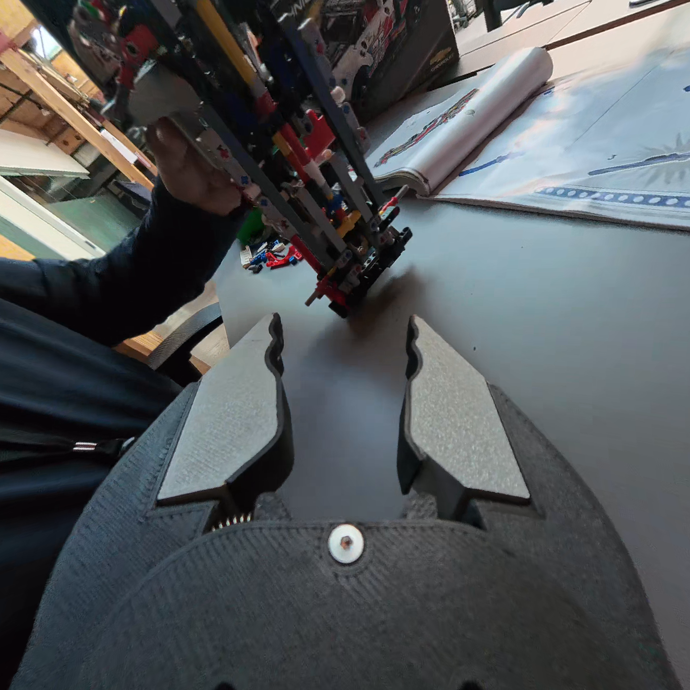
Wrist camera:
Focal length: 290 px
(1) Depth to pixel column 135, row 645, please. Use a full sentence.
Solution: The range from the camera to pixel column 135, row 645 is 3.9 centimetres.
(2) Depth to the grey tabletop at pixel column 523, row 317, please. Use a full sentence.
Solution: The range from the camera to the grey tabletop at pixel column 523, row 317 is 18.1 centimetres.
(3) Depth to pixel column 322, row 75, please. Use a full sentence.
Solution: The range from the camera to pixel column 322, row 75 is 16.2 centimetres.
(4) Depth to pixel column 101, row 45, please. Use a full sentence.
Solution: The range from the camera to pixel column 101, row 45 is 12.9 centimetres.
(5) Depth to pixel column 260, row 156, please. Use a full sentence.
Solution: The range from the camera to pixel column 260, row 156 is 17.1 centimetres.
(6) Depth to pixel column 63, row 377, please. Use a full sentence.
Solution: The range from the camera to pixel column 63, row 377 is 31.5 centimetres.
